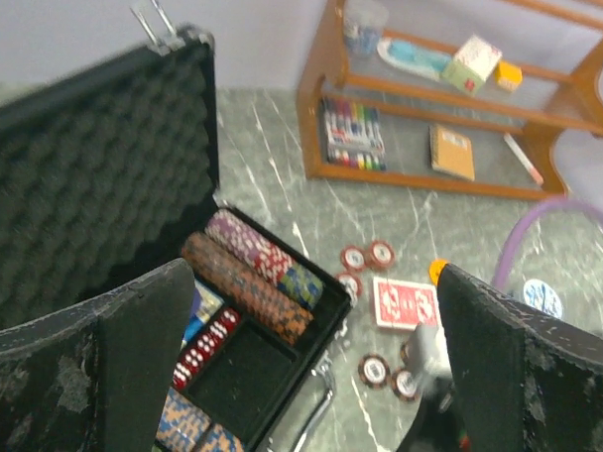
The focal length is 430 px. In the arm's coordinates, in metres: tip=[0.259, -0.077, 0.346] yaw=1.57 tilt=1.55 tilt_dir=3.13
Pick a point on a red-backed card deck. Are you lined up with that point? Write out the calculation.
Red-backed card deck: pixel (404, 298)
Where the gripper would land if lowered straight down: (211, 433)
Offset right in the image ~ 0.215 m
Offset up in the image ~ 0.177 m
Image right, in the arm's axes = (cos(yaw), sin(yaw)) = (cos(1.57), sin(1.57)) = (0.001, 1.000)
Image up, in the arm's axes = (-sin(yaw), cos(yaw)) = (-1.000, 0.001)
Move = offset right * image right + offset up * image up = 0.215 * (0.001, 1.000) + 0.177 * (-1.000, 0.001) = (-0.177, 0.215) m
Target = tip + move = (0.259, -0.077) + (-0.177, 0.215) = (0.082, 0.138) m
Length of the move = sqrt((-0.177)**2 + 0.215**2) = 0.278 m
Lined up (within 0.02 m)? 0.278 >= 0.02, so no
